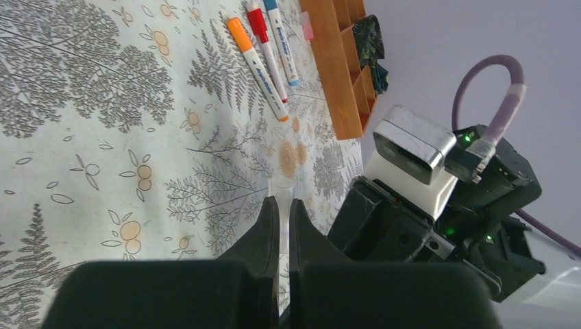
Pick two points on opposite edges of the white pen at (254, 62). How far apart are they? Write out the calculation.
Real size ~ 12.1 cm
Endpoints: (231, 18), (285, 121)
Apparent size = sqrt((285 - 231)**2 + (121 - 18)**2) = 116 px
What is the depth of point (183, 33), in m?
0.227
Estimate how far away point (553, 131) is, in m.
0.600
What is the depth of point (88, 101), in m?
0.160
